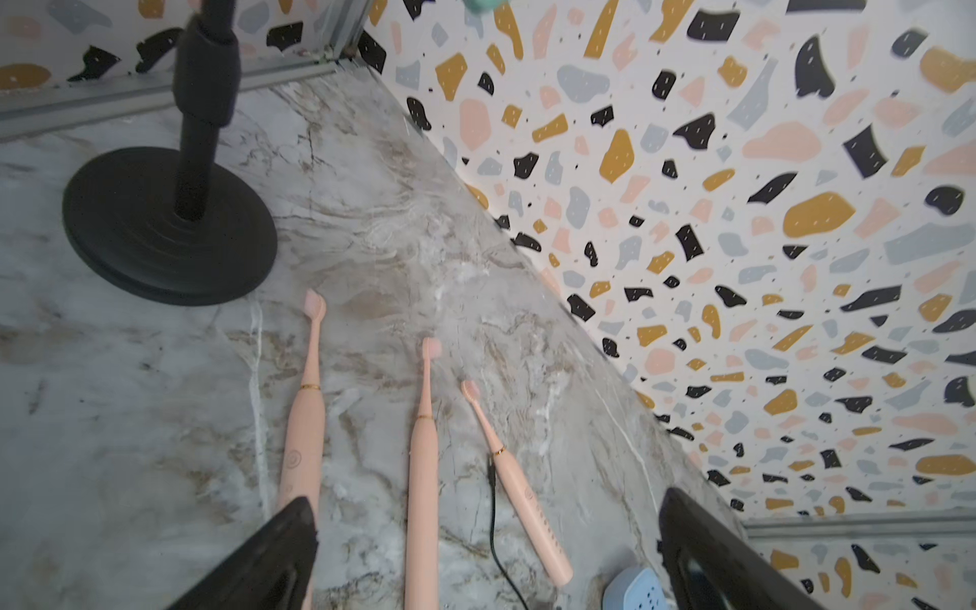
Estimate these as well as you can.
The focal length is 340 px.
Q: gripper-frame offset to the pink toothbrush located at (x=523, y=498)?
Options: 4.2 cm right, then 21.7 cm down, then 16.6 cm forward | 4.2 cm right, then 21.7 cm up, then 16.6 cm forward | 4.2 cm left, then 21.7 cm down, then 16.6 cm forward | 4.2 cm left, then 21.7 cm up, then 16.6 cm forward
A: 4.2 cm right, then 21.7 cm down, then 16.6 cm forward
